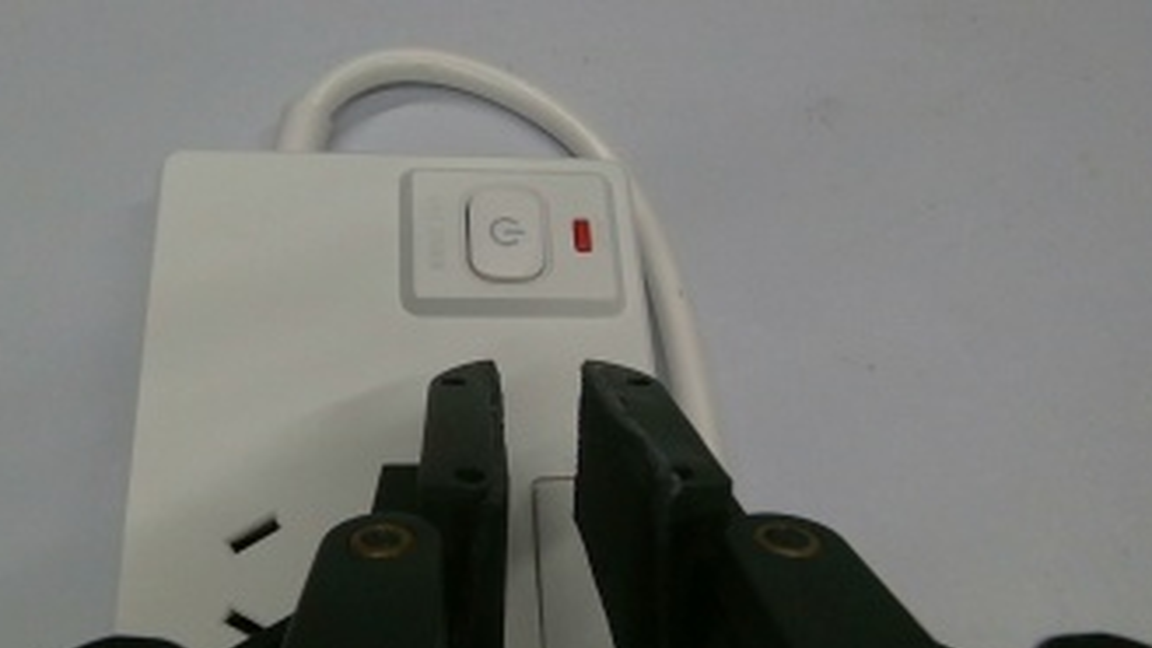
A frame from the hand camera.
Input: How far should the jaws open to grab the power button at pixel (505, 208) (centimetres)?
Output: 1.3 centimetres.
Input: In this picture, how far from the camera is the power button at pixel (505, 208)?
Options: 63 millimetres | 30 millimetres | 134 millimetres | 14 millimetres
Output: 134 millimetres
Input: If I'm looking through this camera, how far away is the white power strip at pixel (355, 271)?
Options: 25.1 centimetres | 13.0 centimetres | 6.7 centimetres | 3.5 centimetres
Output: 13.0 centimetres
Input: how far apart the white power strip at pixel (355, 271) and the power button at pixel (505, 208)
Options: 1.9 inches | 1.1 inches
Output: 1.1 inches
